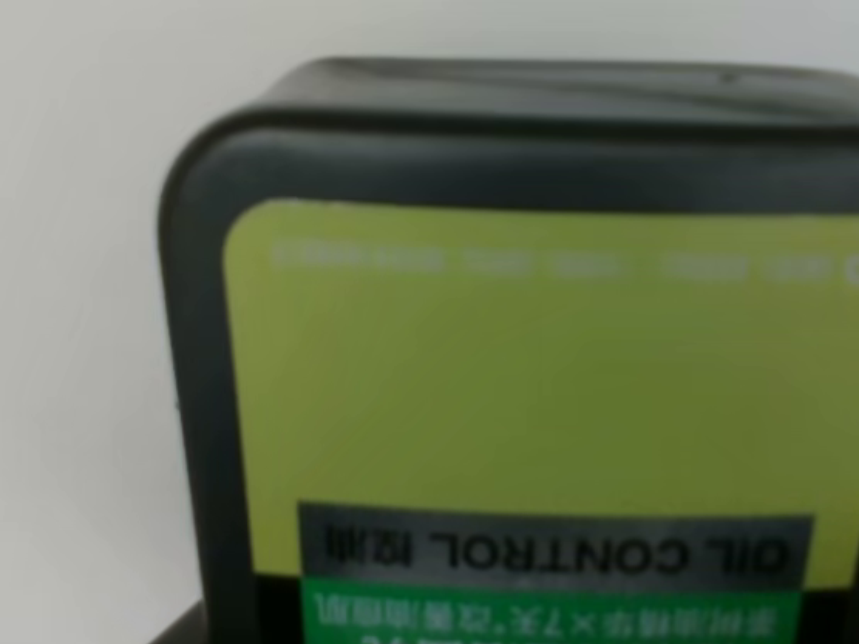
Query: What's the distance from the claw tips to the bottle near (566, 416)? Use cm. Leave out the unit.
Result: 5.1
